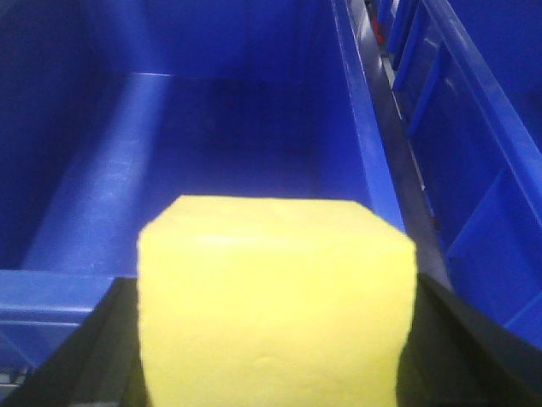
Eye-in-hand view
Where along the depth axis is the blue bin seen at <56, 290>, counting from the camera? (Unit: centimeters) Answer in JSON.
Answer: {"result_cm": 21.2}
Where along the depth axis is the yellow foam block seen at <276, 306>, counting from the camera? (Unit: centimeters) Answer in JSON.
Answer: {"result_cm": 7.6}
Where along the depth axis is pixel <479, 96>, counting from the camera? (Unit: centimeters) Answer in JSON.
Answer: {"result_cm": 36.4}
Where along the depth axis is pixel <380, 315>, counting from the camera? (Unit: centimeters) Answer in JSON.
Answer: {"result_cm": 7.9}
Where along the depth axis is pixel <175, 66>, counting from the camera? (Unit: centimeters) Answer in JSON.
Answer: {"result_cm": 58.8}
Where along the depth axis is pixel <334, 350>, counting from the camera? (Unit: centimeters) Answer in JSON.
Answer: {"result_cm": 8.0}
